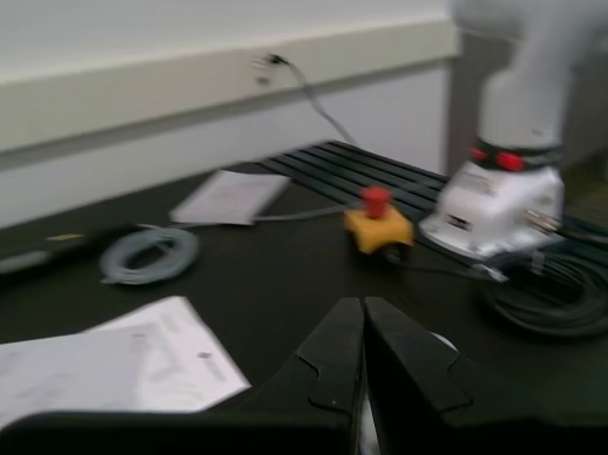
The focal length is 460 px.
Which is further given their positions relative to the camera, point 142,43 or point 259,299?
point 142,43

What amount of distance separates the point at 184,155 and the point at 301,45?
43.7 cm

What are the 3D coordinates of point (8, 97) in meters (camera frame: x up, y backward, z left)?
(0.231, -0.832, 0.527)

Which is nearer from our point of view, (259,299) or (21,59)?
(259,299)

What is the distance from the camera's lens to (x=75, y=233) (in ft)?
2.75

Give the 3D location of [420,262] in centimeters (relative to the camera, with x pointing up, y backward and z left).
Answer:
(-5.2, -67.9, -17.4)

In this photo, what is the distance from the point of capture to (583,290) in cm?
57.2

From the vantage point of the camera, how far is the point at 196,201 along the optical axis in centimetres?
90.2

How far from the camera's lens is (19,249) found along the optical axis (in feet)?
2.36

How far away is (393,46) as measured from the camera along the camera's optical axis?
146.6cm

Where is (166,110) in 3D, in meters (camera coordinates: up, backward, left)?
(0.258, -1.026, 0.304)

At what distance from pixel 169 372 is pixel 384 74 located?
126.9cm

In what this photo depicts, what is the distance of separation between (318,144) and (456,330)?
0.84 m

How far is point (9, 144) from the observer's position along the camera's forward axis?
854 mm

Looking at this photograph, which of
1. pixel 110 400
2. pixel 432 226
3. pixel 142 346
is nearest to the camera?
pixel 110 400

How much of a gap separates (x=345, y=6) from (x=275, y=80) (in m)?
0.32

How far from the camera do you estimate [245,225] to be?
0.84 metres

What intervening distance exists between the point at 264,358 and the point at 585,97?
2.70 m

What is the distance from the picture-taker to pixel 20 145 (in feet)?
2.85

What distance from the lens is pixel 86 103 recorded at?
915 millimetres

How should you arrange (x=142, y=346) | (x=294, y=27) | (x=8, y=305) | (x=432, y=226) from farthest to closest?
(x=294, y=27), (x=432, y=226), (x=8, y=305), (x=142, y=346)

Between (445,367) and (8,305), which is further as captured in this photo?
(8,305)

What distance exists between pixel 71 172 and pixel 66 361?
539 mm
